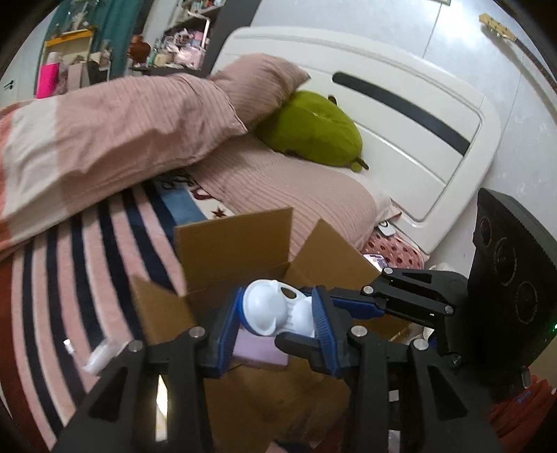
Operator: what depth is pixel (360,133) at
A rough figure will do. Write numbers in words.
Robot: Six hundred twenty-four millimetres
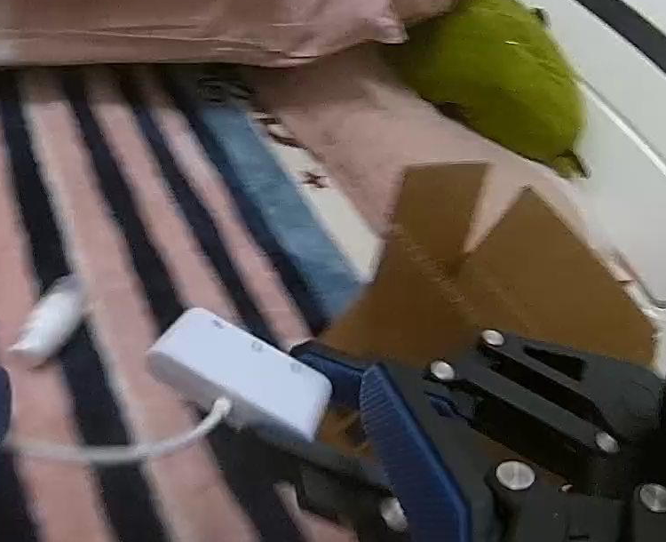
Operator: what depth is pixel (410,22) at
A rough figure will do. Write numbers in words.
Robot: Seven hundred six millimetres
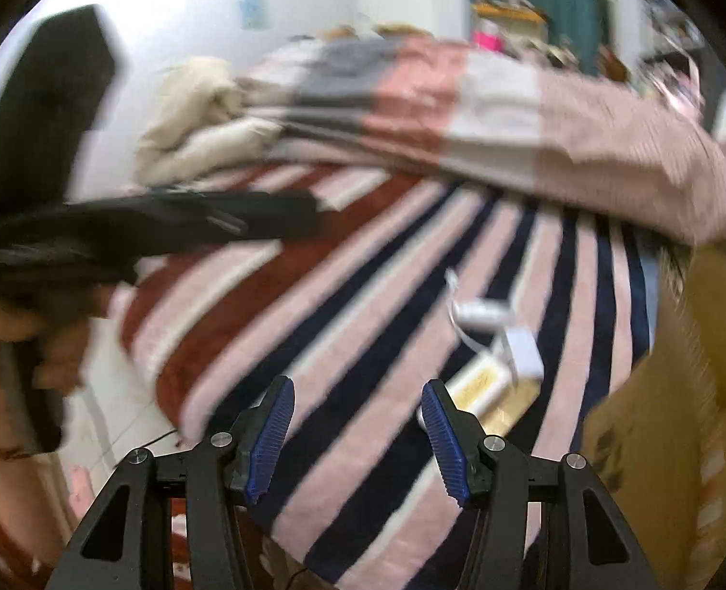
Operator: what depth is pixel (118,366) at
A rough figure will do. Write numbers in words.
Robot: Eight hundred thirteen millimetres
